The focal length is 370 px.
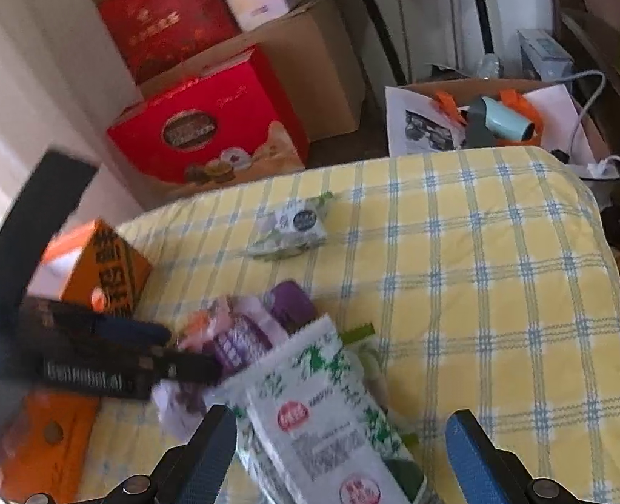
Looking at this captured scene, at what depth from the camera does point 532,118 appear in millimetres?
508

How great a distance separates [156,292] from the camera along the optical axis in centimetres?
31.8

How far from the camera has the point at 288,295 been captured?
218 millimetres

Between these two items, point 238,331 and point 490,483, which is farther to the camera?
point 238,331

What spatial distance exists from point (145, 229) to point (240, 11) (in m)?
0.439

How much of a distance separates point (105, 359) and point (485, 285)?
0.202 meters

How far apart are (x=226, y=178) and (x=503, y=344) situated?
61.1 centimetres

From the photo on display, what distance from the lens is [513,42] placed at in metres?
0.759

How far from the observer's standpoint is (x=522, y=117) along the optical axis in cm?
50.1

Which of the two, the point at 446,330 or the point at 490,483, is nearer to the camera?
the point at 490,483

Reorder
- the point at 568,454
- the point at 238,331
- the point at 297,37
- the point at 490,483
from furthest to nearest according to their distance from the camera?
the point at 297,37, the point at 238,331, the point at 568,454, the point at 490,483

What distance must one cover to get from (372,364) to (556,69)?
72.8 cm

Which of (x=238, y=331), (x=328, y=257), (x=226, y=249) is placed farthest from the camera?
(x=226, y=249)

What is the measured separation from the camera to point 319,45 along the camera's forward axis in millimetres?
559

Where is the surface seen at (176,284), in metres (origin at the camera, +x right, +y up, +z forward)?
(-0.117, -0.026, 0.313)

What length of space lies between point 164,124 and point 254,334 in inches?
20.65

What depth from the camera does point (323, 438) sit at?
14.4cm

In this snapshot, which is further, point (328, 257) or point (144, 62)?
point (144, 62)

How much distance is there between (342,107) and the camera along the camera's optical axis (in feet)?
2.140

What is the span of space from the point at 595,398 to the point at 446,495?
9.0 centimetres

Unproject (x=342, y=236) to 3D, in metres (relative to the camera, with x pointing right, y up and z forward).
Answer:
(0.024, 0.011, 0.271)

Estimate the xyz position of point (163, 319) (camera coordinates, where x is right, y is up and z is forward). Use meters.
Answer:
(-0.123, -0.053, 0.292)

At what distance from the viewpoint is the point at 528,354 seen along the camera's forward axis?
0.543 feet
